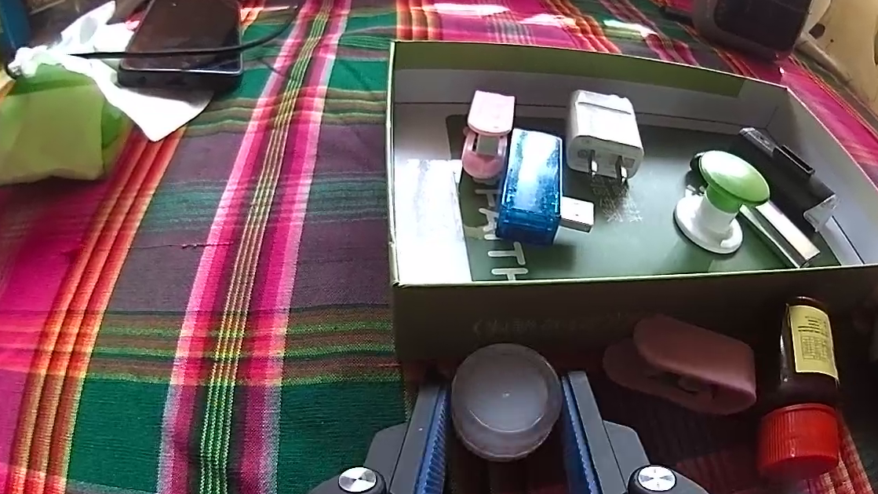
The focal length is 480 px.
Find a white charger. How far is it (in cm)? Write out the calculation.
Location: (603, 137)
Opposite edges: (566, 129), (641, 142)
Span in the image = sqrt((641 - 566)**2 + (142 - 129)**2) = 76 px
Real span ~ 3.4 cm
Distance = focal length * real span / span in the image = 480 * 3.4 / 76 = 21.5 cm
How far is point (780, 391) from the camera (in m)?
0.127
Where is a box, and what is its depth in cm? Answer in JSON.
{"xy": [573, 293], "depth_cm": 12.6}
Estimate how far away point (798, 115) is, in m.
0.250
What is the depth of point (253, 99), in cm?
22.5
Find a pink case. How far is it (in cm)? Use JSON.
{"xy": [695, 367], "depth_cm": 12.9}
